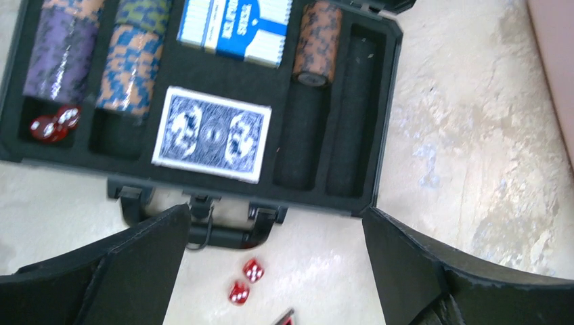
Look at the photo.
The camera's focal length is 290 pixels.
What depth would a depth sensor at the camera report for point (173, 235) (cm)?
~12.6 cm
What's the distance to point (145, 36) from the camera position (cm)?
~23.7 cm
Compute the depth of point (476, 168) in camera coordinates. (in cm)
~38.3 cm
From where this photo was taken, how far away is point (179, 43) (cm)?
~25.4 cm
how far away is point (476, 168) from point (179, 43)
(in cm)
~38.2 cm
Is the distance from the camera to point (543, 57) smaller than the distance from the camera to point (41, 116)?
Nope
